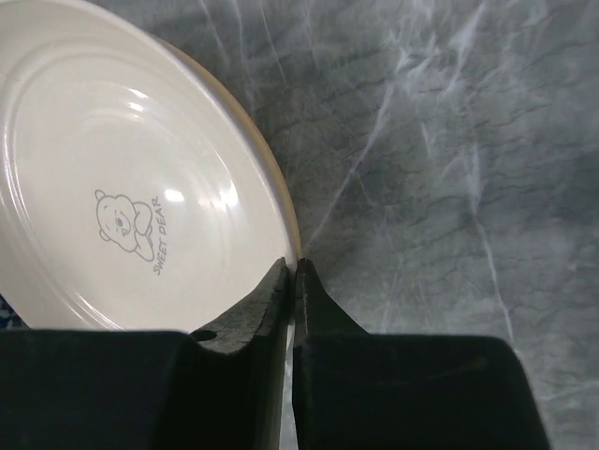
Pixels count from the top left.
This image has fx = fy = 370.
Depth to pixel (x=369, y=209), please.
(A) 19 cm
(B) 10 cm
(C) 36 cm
A
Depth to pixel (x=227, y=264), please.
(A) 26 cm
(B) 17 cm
B
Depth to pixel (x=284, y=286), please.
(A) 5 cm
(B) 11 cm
B
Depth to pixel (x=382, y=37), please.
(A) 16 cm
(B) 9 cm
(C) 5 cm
A
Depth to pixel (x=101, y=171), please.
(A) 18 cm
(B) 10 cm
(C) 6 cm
A
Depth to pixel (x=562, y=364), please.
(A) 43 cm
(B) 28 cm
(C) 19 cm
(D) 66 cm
C
